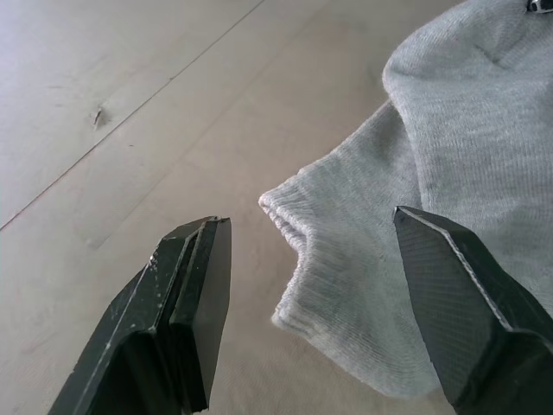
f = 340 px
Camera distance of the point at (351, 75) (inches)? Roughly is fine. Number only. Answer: 7
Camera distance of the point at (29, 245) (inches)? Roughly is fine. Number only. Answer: 5
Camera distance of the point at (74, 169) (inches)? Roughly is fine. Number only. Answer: 6
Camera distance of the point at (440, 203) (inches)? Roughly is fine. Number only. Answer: 5
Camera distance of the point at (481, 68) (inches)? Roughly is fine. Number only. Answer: 6
